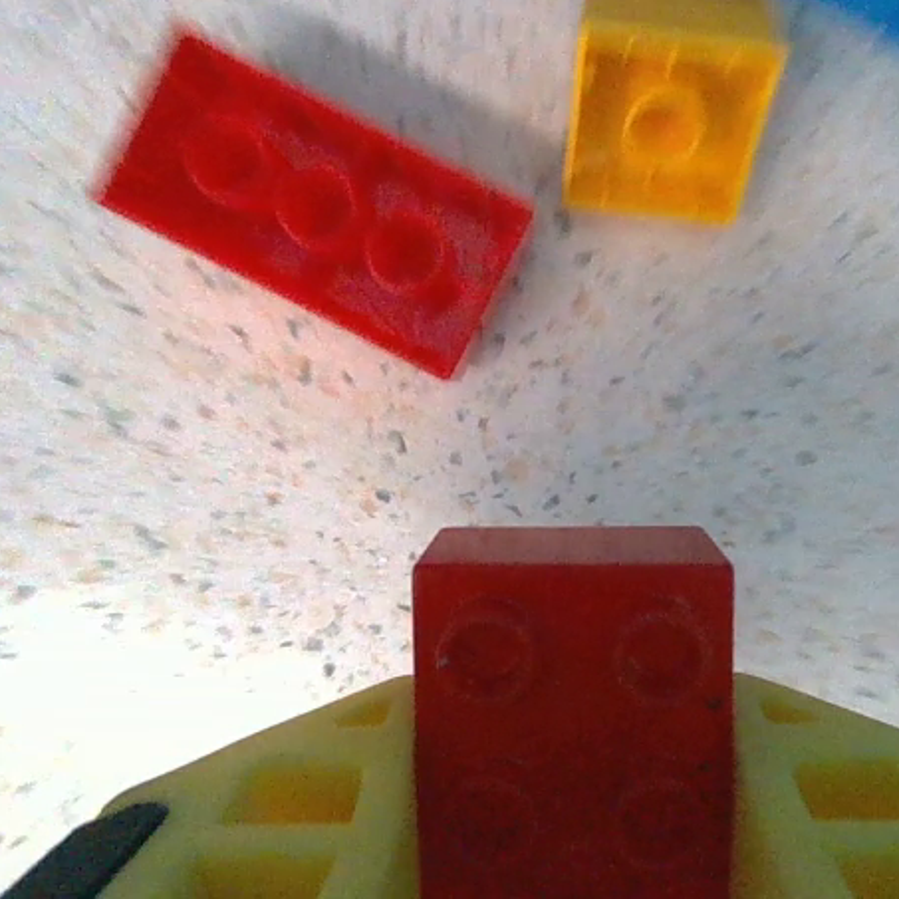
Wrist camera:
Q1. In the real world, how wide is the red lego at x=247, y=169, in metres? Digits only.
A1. 0.030

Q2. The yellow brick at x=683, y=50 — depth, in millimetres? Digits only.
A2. 117

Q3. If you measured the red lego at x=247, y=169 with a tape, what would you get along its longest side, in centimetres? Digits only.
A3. 6.3

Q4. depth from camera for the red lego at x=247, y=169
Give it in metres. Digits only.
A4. 0.123

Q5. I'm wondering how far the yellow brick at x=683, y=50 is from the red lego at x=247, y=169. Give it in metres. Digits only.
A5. 0.071

